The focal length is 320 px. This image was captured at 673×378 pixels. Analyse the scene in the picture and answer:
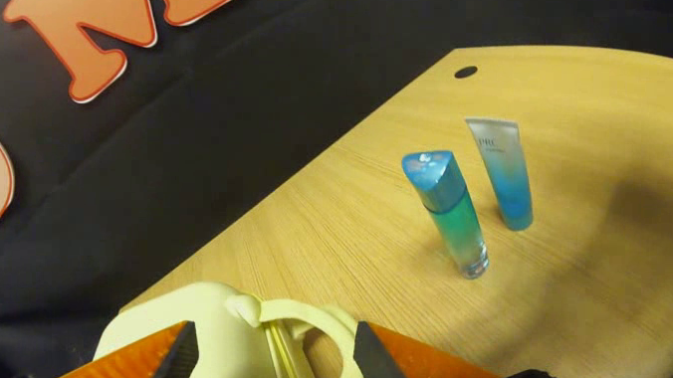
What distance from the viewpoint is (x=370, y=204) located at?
488 millimetres

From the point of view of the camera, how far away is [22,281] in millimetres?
453

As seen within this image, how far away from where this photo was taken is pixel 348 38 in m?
0.636

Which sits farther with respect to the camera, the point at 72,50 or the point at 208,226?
the point at 208,226

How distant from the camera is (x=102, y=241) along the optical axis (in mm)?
545

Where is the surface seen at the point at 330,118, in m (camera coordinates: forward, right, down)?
(0.699, -0.011, -0.178)

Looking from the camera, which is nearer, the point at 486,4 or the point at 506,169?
the point at 506,169

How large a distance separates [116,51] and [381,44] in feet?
1.874

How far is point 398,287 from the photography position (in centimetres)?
34.4

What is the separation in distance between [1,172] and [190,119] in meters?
0.435

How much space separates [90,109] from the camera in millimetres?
437

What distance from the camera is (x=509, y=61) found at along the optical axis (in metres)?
0.586

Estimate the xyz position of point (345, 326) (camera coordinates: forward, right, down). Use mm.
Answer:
(223, 11, 118)

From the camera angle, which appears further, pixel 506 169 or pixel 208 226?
pixel 208 226

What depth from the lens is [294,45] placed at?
58.7 cm

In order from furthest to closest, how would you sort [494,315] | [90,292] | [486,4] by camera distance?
[486,4]
[90,292]
[494,315]

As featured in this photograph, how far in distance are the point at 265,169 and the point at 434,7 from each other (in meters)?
0.675

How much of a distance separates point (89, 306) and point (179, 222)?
0.387 meters

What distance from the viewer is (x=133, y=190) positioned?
0.544 m

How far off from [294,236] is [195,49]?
43.1 cm

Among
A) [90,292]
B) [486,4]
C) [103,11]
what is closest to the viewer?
[103,11]

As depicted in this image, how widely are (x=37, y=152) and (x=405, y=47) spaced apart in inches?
34.24

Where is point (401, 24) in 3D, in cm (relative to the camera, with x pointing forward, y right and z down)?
(68.6, 18.2, -45.7)
